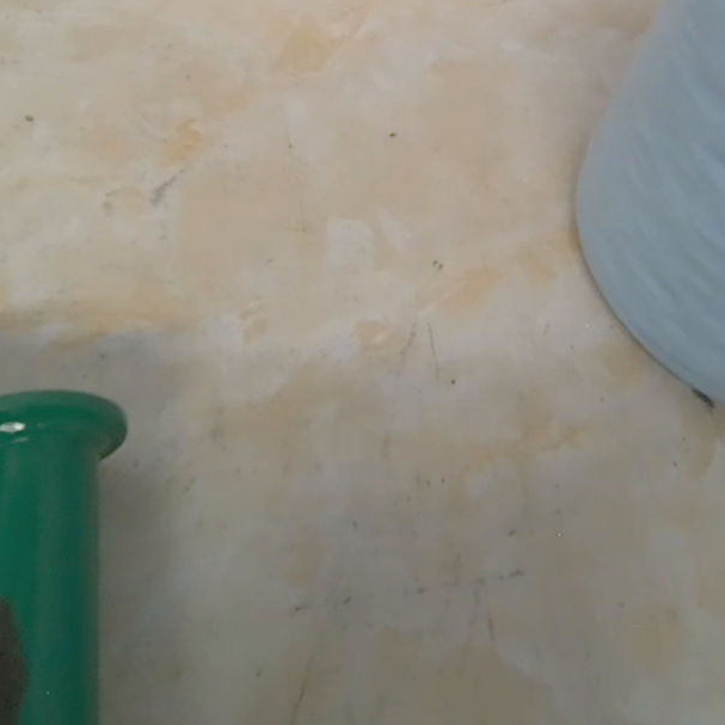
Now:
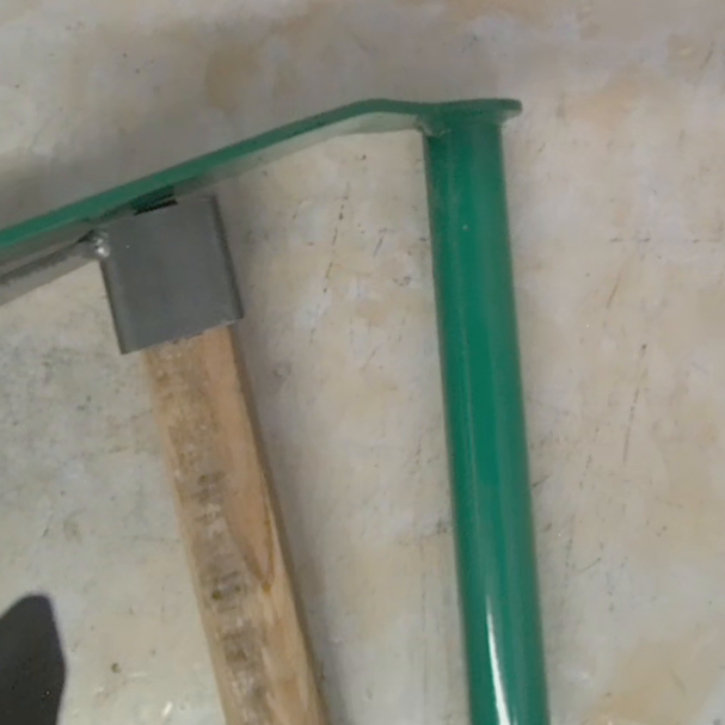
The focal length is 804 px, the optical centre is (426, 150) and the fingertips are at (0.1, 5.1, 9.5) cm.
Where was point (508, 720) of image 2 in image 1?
out of view
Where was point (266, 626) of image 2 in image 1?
out of view
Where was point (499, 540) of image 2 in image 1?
out of view
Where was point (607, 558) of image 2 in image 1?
out of view
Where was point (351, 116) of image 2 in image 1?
out of view
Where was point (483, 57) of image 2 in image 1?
[111, 379]
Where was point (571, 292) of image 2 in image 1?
[231, 708]
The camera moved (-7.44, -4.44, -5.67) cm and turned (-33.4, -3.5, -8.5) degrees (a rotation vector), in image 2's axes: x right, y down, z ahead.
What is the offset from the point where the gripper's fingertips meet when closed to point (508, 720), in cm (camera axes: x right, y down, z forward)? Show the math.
Same point in image 1: out of view, so can't triangulate
Depth ≈ 20.8 cm
Right of the camera ≈ 2.1 cm
Down from the camera ≈ 13.7 cm
From the fingertips = (right, down, depth) − fingertips = (2.1, 13.7, 20.8) − (0.1, 5.1, 9.5) = (2.0, 8.6, 11.3) cm
If I closed now, would that point be between the fingertips? no
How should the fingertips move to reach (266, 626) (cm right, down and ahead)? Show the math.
Same point in image 1: out of view, so can't triangulate
Depth ≈ 19.4 cm
Right of the camera ≈ -3.8 cm
Down from the camera ≈ 10.7 cm
From the fingertips = (right, down, depth) − fingertips = (-3.8, 10.7, 19.4) − (0.1, 5.1, 9.5) = (-3.9, 5.6, 9.9) cm
If I closed now, would that point be between the fingertips? no
